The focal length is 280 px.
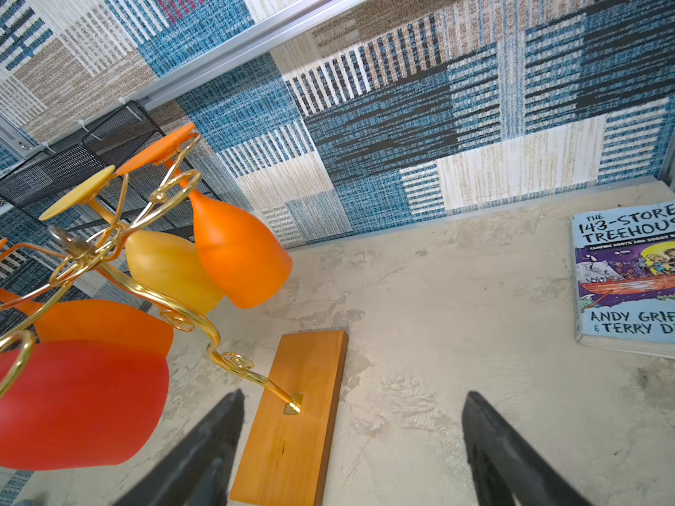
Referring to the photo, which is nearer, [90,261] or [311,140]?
[90,261]

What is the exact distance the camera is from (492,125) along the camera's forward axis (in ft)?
1.48

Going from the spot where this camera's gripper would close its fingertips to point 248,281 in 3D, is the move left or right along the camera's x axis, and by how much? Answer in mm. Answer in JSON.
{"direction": "left", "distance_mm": 99}

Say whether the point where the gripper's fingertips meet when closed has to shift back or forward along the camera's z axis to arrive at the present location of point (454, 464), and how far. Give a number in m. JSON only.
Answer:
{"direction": "forward", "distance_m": 0.208}

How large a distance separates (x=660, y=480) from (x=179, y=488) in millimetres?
386

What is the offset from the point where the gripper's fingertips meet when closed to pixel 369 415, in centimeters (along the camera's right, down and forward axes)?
(3.7, 15.0, 27.9)

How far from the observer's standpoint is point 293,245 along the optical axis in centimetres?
74.6

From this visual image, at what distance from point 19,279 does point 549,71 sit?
1071 mm

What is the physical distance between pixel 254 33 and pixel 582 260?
1.696 ft

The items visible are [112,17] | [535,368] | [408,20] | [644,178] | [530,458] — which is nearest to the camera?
[530,458]

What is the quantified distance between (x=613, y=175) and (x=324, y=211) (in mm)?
531

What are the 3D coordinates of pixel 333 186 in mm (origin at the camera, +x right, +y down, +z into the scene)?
(-6, -132, 602)

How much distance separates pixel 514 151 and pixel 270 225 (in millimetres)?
539

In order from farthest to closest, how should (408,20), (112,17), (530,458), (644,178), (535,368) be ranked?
(112,17) > (644,178) > (408,20) > (535,368) > (530,458)

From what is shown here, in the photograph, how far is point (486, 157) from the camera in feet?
1.60

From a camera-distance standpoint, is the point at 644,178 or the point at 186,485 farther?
the point at 644,178

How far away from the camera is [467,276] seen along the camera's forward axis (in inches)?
17.56

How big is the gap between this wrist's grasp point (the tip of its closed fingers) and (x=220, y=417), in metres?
0.04

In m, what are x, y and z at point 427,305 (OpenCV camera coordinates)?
(0.144, 0.077, 0.444)

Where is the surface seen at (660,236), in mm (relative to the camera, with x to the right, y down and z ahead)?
(401, -19, 331)

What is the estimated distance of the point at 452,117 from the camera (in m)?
0.46

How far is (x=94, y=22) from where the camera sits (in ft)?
1.56

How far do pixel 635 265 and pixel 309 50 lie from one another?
523 mm

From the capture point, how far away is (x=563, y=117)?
41.9cm

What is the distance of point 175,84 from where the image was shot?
0.47 m

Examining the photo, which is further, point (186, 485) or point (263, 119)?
point (263, 119)

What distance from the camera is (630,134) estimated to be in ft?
1.35
